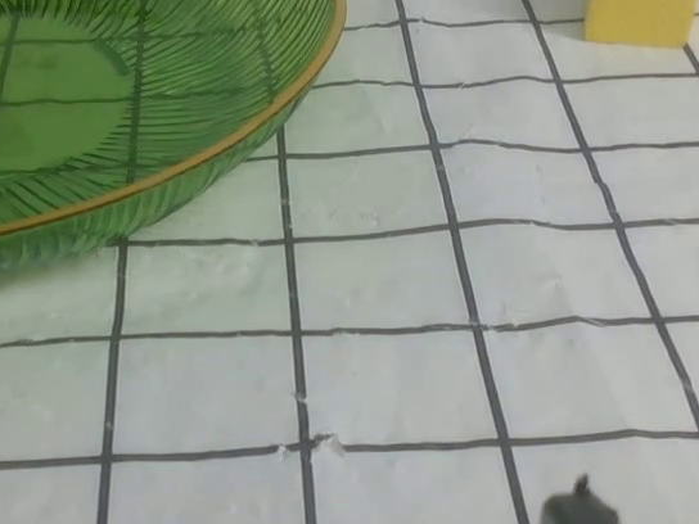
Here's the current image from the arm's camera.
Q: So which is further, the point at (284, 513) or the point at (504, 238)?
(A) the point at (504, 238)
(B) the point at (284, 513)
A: (A)
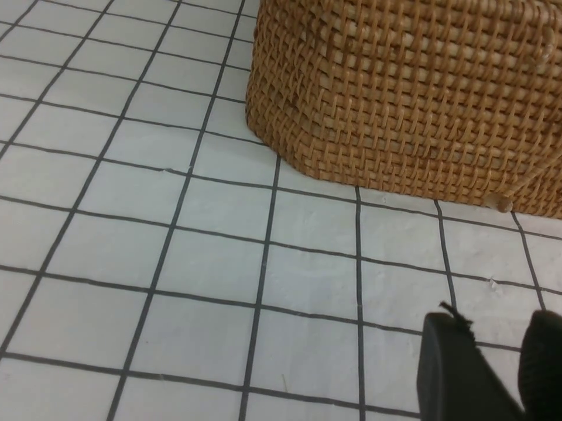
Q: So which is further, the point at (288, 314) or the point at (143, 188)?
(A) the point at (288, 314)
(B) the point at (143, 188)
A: (B)
